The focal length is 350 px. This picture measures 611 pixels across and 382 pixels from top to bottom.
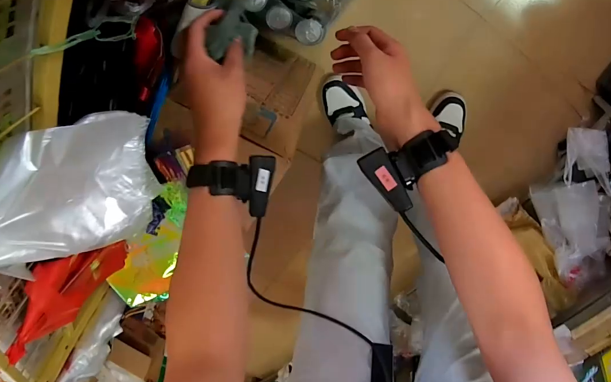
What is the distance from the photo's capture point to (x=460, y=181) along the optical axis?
0.30 m

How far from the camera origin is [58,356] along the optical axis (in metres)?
0.58

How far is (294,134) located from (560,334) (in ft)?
2.40

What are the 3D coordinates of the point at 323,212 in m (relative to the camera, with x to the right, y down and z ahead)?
(0.031, 0.037, 0.605)

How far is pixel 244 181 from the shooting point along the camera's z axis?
0.38 m

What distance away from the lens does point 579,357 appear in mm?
612

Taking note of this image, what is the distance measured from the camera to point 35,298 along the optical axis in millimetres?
360

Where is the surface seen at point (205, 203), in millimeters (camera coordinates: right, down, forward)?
(-102, 12, 350)

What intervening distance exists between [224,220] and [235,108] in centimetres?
11.8

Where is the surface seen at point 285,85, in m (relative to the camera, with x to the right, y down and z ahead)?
(-0.038, -0.205, 0.665)

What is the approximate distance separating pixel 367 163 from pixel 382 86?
8.0 cm

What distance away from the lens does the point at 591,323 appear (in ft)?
1.82

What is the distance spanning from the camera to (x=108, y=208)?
0.32 metres

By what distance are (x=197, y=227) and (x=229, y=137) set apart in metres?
0.10

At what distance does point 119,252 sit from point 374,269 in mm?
499

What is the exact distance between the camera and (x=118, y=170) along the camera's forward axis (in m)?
0.33

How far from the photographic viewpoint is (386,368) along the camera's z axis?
0.42 meters
